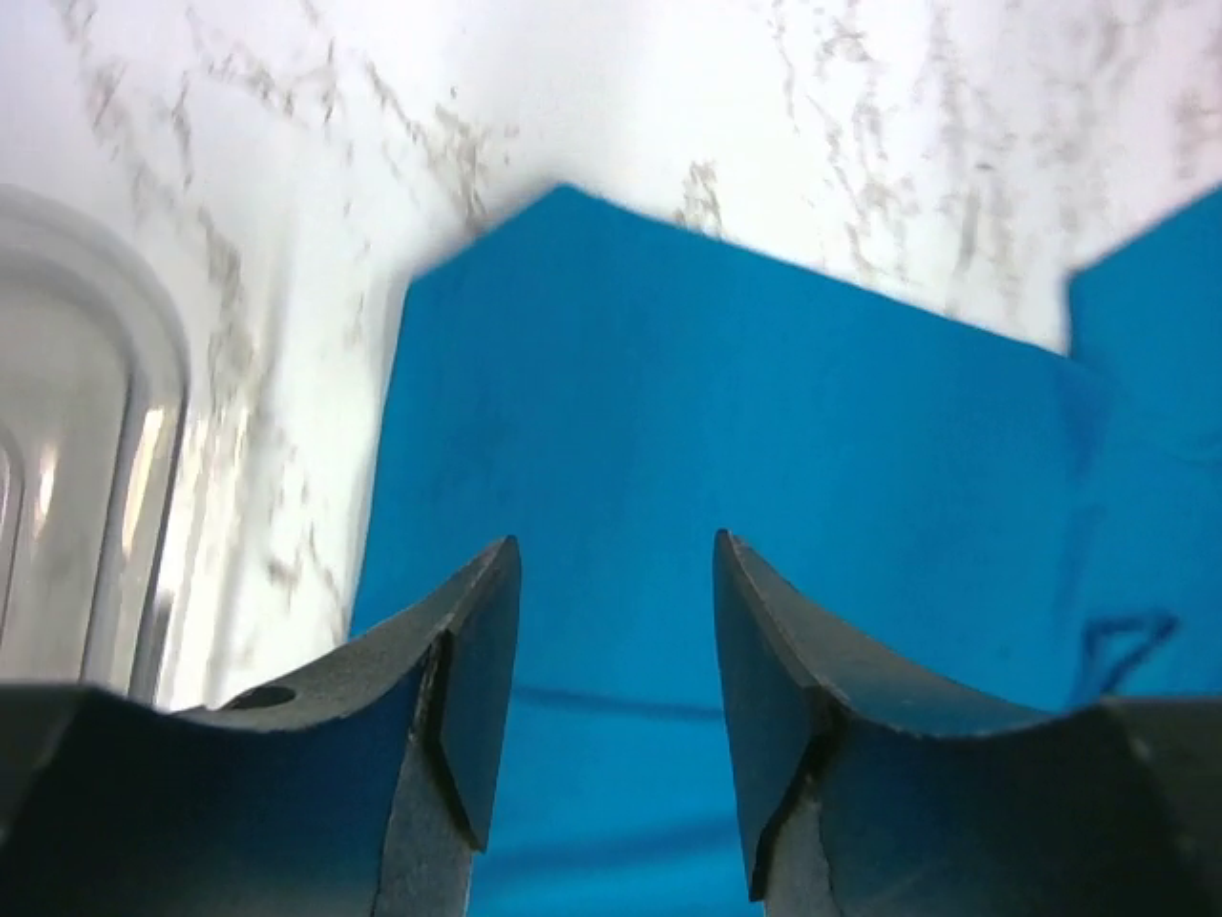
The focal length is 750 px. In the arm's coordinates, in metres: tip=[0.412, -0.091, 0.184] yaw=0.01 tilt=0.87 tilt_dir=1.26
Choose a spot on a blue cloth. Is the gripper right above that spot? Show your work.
Blue cloth: pixel (621, 386)
Where the gripper would land: (475, 480)
Offset right in the image ≈ 0.063 m
Offset up in the image ≈ 0.038 m
Image right, in the arm's axes = (cos(yaw), sin(yaw)) = (cos(0.01), sin(0.01)) = (1.000, 0.010)
Image up, in the arm's axes = (-sin(yaw), cos(yaw)) = (-0.010, 1.000)
Move = offset right × image right + offset up × image up = 0.063 × (1.000, 0.010) + 0.038 × (-0.010, 1.000) = (0.063, 0.039) m
New position = tip + move = (0.412, -0.091) + (0.063, 0.039) = (0.475, -0.052) m
Distance to move = √(0.063² + 0.039²) = 0.074 m
Lined up (within 0.02 m)? 0.074 ≥ 0.02, so no
